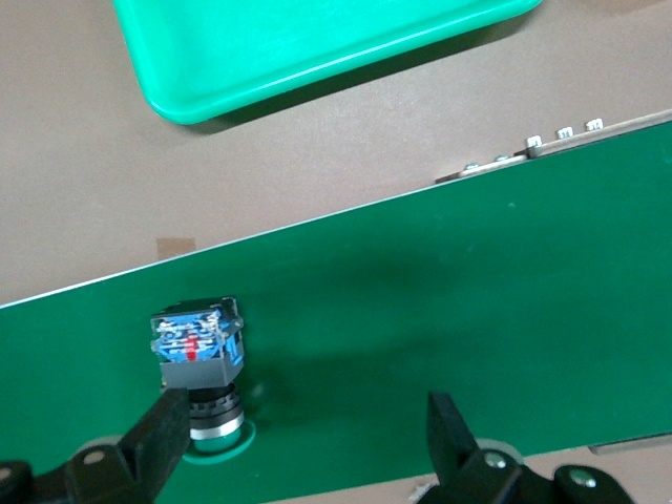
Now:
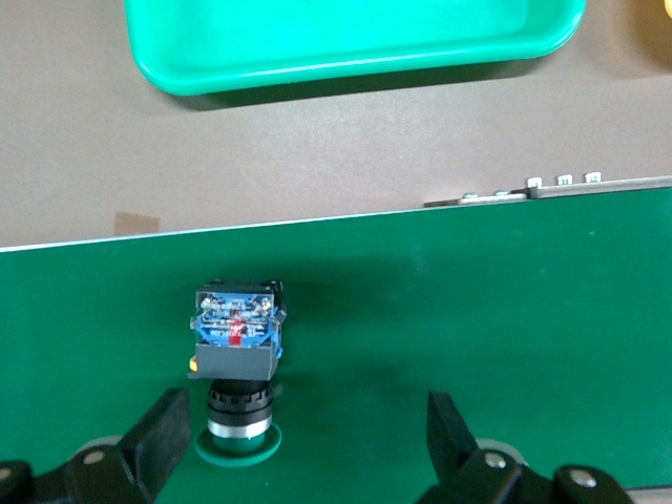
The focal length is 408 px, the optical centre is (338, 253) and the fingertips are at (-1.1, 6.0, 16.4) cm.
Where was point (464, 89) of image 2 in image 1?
[456, 61]
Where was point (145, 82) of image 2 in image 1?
[159, 118]
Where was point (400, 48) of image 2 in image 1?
[384, 36]
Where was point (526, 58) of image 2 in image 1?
[512, 17]
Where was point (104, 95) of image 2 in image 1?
[128, 137]
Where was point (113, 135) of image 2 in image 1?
[142, 171]
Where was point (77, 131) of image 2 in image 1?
[111, 174]
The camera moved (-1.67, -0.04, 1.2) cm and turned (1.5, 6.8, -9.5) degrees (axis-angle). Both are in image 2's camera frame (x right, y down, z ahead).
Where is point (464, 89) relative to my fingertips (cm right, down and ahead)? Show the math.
Match in image 1: (456, 61)
Lens distortion: small
With the camera's turn undone = (456, 61) rotated by (-1.5, -6.8, 9.5) degrees = (432, 97)
Disparity in x = 432 - 464 = -32 px
Pixels from centre = 432 - 338 = 94 px
Depth = (focal length * move right - pixels from centre * move ahead) / disparity = (408 * (-1.67) - 94 * 1.2) / (-32) = (-681.36 - 112.8) / (-32) = -794.16 / (-32) = 24.8 cm
Right of the camera = (x - centre x) * depth / focal length = (464 - 338) * 24.8 / 408 = 7.7 cm
Down from the camera = (y - centre y) * depth / focal length = (89 - 253) * 24.8 / 408 = -10.0 cm
From the fingertips = (right, down, depth) - fingertips = (7.7, -10.0, 24.8) - (-1.1, 6.0, 16.4) = (8.8, -16.0, 8.4) cm
Is that point where the fingertips would close? no
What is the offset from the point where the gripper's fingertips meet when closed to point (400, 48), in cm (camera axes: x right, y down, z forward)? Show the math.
Match in image 1: (384, 36)
Lens distortion: small
With the camera's turn undone = (384, 36) rotated by (-1.5, -6.8, 9.5) degrees = (369, 58)
Disparity in x = 369 - 400 = -31 px
Pixels from centre = 369 - 338 = 31 px
Depth = (focal length * move right - pixels from centre * move ahead) / disparity = (408 * (-1.67) - 31 * 1.2) / (-31) = (-681.36 - 37.2) / (-31) = -718.56 / (-31) = 23.2 cm
Right of the camera: about 3.6 cm
Down from the camera: about -11.8 cm
From the fingertips = (right, down, depth) - fingertips = (3.6, -11.8, 23.2) - (-1.1, 6.0, 16.4) = (4.7, -17.8, 6.8) cm
Is that point where the fingertips would close? no
